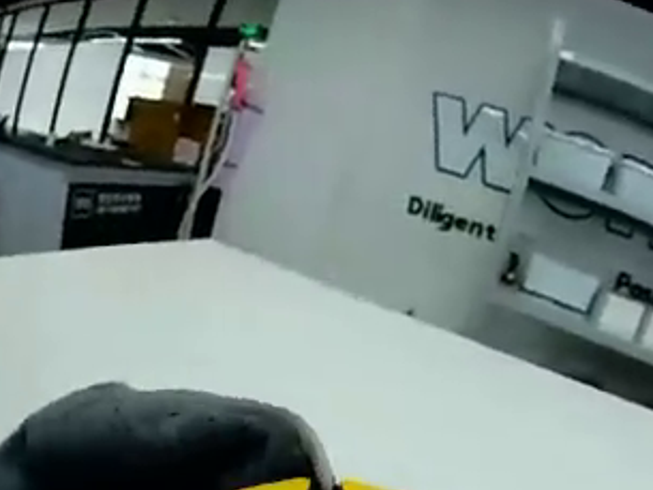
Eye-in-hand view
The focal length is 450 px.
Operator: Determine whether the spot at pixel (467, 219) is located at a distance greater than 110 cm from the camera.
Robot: yes
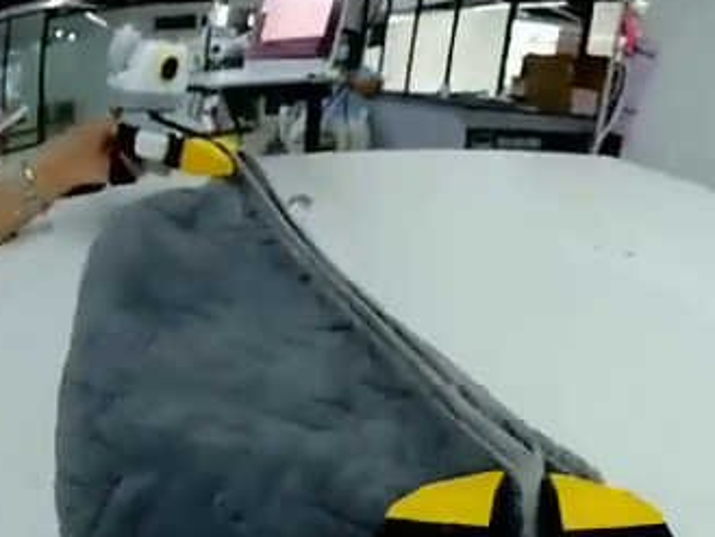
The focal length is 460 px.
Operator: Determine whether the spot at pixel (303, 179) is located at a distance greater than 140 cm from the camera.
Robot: no
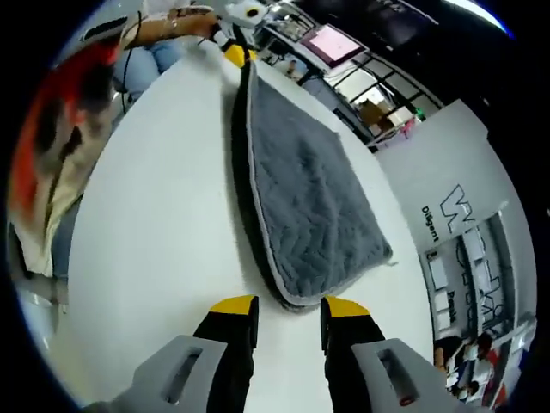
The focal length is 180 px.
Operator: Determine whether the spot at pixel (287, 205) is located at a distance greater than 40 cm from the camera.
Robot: no
